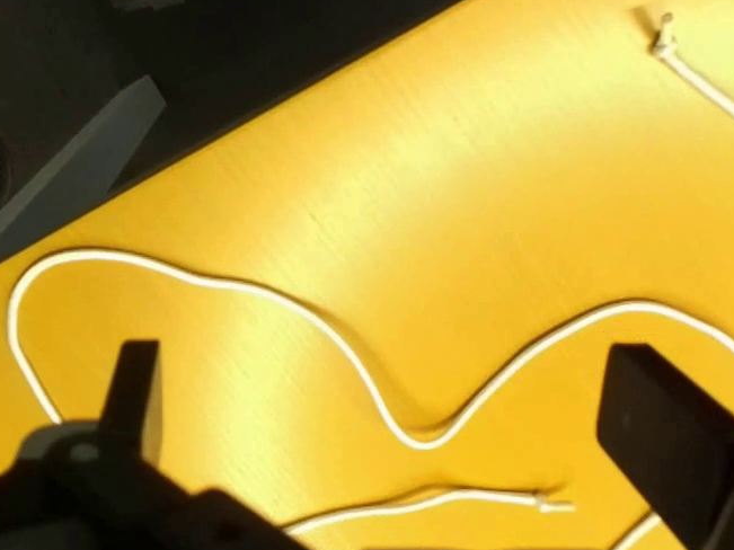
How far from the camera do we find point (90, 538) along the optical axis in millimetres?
102

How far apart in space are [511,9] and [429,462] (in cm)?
31.3

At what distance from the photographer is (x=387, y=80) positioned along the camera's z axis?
1.637 feet

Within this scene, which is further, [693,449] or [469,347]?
[469,347]

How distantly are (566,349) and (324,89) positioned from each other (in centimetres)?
23.8

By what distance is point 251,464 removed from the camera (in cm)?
60.3

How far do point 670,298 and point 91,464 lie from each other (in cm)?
51.4

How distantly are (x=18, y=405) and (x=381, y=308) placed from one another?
0.890ft

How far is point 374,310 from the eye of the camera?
559 mm

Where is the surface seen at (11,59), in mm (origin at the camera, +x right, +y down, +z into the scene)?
(-647, -396, 1426)

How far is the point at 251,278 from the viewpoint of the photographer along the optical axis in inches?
21.38

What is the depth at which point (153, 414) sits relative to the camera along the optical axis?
0.445ft

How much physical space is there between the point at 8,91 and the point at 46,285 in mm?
1078

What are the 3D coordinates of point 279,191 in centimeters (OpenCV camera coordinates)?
(-5.6, -5.3, 52.0)

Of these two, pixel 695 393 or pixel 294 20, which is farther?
pixel 294 20

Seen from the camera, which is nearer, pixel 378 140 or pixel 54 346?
pixel 378 140

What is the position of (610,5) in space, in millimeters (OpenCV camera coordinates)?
(134, -152, 492)

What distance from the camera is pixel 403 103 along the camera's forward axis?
0.505 meters

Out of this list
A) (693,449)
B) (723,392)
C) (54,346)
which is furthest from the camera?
(723,392)

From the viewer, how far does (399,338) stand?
0.569m

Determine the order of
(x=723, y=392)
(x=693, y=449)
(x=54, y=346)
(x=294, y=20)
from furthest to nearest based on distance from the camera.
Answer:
(x=294, y=20) → (x=723, y=392) → (x=54, y=346) → (x=693, y=449)

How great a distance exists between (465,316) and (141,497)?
0.474 metres

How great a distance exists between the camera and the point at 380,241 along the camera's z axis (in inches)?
21.23
